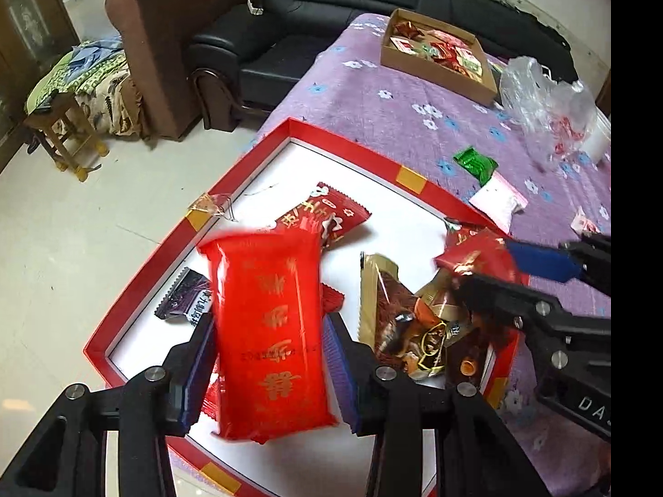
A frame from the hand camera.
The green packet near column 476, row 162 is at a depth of 27.0 centimeters.
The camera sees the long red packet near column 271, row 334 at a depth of 10.7 centimeters.
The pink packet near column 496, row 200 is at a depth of 24.7 centimeters.
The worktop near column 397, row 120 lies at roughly 30.2 centimeters from the camera.
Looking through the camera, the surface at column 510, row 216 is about 23.8 centimeters away.
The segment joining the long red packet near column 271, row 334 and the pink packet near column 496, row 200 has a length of 27.2 centimeters.
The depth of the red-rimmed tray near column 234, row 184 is 21.8 centimeters.
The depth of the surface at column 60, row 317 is 88.0 centimeters.
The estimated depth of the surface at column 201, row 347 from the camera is 8.9 centimeters.
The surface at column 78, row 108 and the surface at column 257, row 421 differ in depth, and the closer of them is the surface at column 257, row 421.
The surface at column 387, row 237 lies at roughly 22.0 centimeters from the camera.
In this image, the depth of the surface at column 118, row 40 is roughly 115.1 centimeters.
